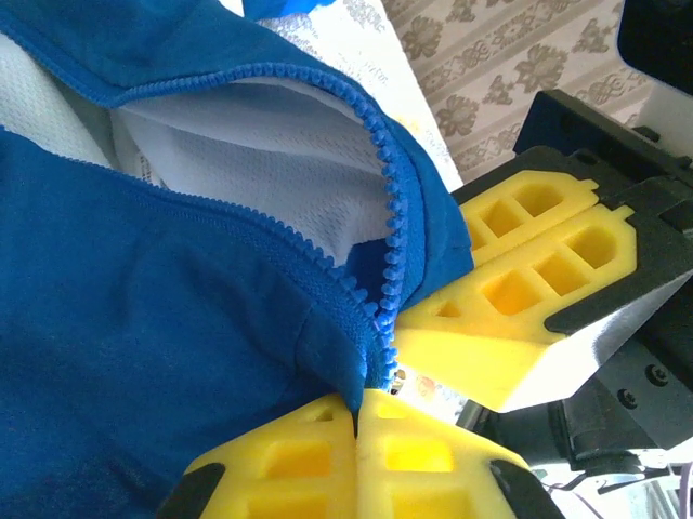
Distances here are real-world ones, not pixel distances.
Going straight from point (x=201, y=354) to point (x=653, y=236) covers 4.6 inches.
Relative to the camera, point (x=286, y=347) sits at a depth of 4.0 inches.
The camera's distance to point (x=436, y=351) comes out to 3.9 inches.
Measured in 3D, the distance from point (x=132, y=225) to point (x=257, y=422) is 2.6 inches.
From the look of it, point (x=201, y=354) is 4.5 inches from the camera.
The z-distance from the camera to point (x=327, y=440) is 2.8 inches.
